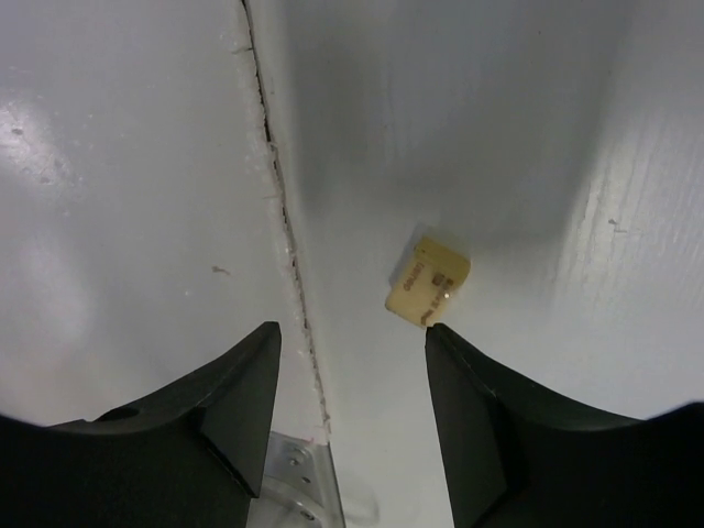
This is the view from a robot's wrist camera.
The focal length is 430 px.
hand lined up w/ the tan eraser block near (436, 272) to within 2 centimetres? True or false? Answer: false
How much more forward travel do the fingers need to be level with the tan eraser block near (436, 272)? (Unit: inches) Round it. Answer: 1 inch from the fingertips.
